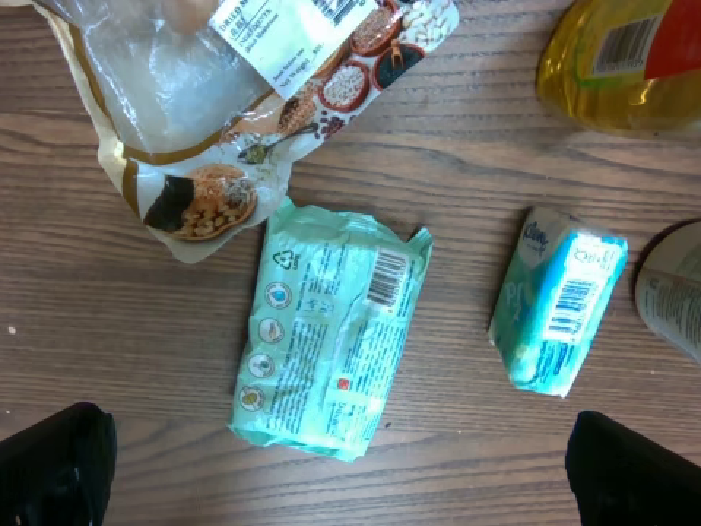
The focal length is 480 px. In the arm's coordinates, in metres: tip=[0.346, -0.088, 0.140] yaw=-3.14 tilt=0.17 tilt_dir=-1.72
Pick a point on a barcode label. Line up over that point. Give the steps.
Barcode label: pixel (389, 275)
Going straight down, the gripper lands at: (328, 260)
Offset right in the image ≈ 0.028 m
Offset up in the image ≈ -0.007 m
Image right, in the arm's axes = (cos(yaw), sin(yaw)) = (cos(-3.14), sin(-3.14)) = (-1.000, -0.002)
Image up, in the arm's axes = (-sin(yaw), cos(yaw)) = (0.002, -1.000)
Move = offset right × image right + offset up × image up = 0.028 × (-1.000, -0.002) + (-0.007) × (0.002, -1.000) = (-0.028, 0.007) m
Goal = tip + move = (0.346, -0.088) + (-0.028, 0.007) = (0.318, -0.081) m
Length of the move = √((-0.028)² + 0.007²) = 0.029 m
Lined up before the move (within 0.02 m)? 0.029 ≥ 0.02, so no
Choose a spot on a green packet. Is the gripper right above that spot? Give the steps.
Green packet: pixel (341, 275)
Going straight down, the gripper lands at: (328, 260)
Offset right in the image ≈ 0.006 m
Offset up in the image ≈ -0.007 m
Image right, in the arm's axes = (cos(yaw), sin(yaw)) = (cos(-3.14), sin(-3.14)) = (-1.000, -0.002)
Image up, in the arm's axes = (-sin(yaw), cos(yaw)) = (0.002, -1.000)
Move = offset right × image right + offset up × image up = 0.006 × (-1.000, -0.002) + (-0.007) × (0.002, -1.000) = (-0.006, 0.007) m
Goal = tip + move = (0.346, -0.088) + (-0.006, 0.007) = (0.340, -0.081) m
Length of the move = √((-0.006)² + 0.007²) = 0.009 m
Lined up (within 0.02 m)? 0.009 < 0.02, so yes
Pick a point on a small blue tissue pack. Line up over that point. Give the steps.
Small blue tissue pack: pixel (571, 256)
Going straight down, the gripper lands at: (328, 260)
Offset right in the image ≈ 0.096 m
Offset up in the image ≈ 0.011 m
Image right, in the arm's axes = (cos(yaw), sin(yaw)) = (cos(-3.14), sin(-3.14)) = (-1.000, -0.002)
Image up, in the arm's axes = (-sin(yaw), cos(yaw)) = (0.002, -1.000)
Move = offset right × image right + offset up × image up = 0.096 × (-1.000, -0.002) + 0.011 × (0.002, -1.000) = (-0.096, -0.011) m
Goal = tip + move = (0.346, -0.088) + (-0.096, -0.011) = (0.250, -0.099) m
Length of the move = √((-0.096)² + (-0.011)²) = 0.097 m
Lined up before the move (within 0.02 m)? 0.097 ≥ 0.02, so no
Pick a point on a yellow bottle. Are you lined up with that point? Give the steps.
Yellow bottle: pixel (665, 67)
Going straight down, the gripper lands at: (328, 260)
Offset right in the image ≈ 0.096 m
Offset up in the image ≈ 0.076 m
Image right, in the arm's axes = (cos(yaw), sin(yaw)) = (cos(-3.14), sin(-3.14)) = (-1.000, -0.002)
Image up, in the arm's axes = (-sin(yaw), cos(yaw)) = (0.002, -1.000)
Move = offset right × image right + offset up × image up = 0.096 × (-1.000, -0.002) + 0.076 × (0.002, -1.000) = (-0.096, -0.076) m
Goal = tip + move = (0.346, -0.088) + (-0.096, -0.076) = (0.250, -0.164) m
Length of the move = √((-0.096)² + (-0.076)²) = 0.122 m
Lined up (within 0.02 m)? 0.122 ≥ 0.02, so no
